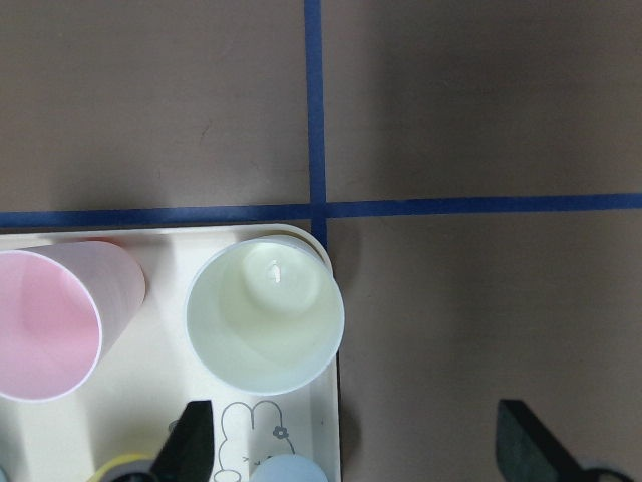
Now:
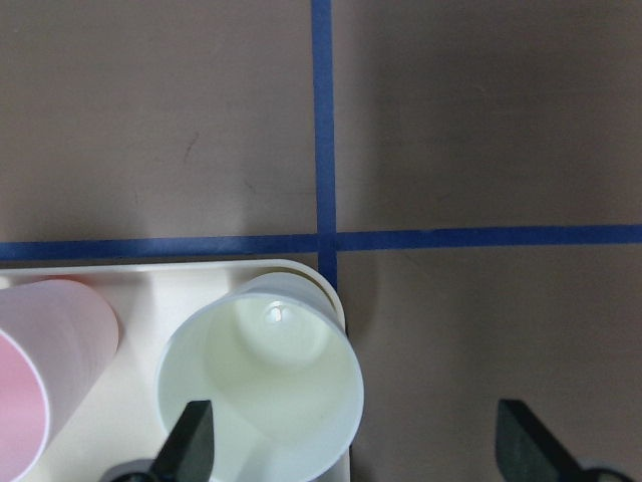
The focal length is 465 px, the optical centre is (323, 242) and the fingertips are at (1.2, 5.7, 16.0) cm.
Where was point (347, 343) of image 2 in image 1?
[335, 288]
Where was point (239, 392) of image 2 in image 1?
[246, 330]
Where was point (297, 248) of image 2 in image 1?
[293, 215]
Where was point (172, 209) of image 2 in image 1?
[189, 182]
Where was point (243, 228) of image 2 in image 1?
[248, 199]
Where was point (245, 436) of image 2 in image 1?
[251, 360]
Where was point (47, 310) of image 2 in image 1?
[95, 261]
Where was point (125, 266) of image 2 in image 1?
[151, 229]
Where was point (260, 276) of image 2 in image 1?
[263, 237]
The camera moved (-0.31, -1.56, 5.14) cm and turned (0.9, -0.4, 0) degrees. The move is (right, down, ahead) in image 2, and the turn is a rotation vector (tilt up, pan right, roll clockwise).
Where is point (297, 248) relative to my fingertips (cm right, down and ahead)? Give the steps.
Match in image 1: (293, 215)
Lens distortion: small
Without the rotation = (293, 215) rotated by (-0.9, 0.4, 0) degrees = (296, 222)
Disparity in y = 222 - 248 = -26 px
Pixels from centre = 222 - 242 = -20 px
Depth = (focal length * move down - pixels from centre * move ahead) / disparity = (465 * (-1.56) - (-20) * 5.14) / (-26) = (-725.4 - (-102.8)) / (-26) = -622.6 / (-26) = 23.9 cm
Right of the camera = (x - centre x) * depth / focal length = (297 - 323) * 23.9 / 465 = -1.3 cm
Down from the camera = (y - centre y) * depth / focal length = (248 - 242) * 23.9 / 465 = 0.3 cm
Offset = (right, down, depth) - fingertips = (-1.3, 0.3, 23.9) - (1.2, 5.7, 16.0) = (-2.5, -5.4, 7.9) cm
If I closed now, would that point be between the fingertips? no
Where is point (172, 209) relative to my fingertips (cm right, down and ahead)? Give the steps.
Match in image 1: (189, 182)
Lens distortion: small
Without the rotation = (189, 182) rotated by (-0.9, 0.4, 0) degrees = (193, 190)
Disparity in x = 193 - 172 = 21 px
Pixels from centre = 193 - 323 = -130 px
Depth = (focal length * move right - pixels from centre * move ahead) / disparity = (465 * (-0.31) - (-130) * 5.14) / 21 = (-144.15 - (-668.2)) / 21 = 524.05 / 21 = 25.0 cm
Right of the camera = (x - centre x) * depth / focal length = (172 - 323) * 25.0 / 465 = -8.1 cm
Down from the camera = (y - centre y) * depth / focal length = (209 - 242) * 25.0 / 465 = -1.8 cm
Offset = (right, down, depth) - fingertips = (-8.1, -1.8, 25.0) - (1.2, 5.7, 16.0) = (-9.3, -7.5, 9.0) cm
If I closed now, would that point be between the fingertips? no
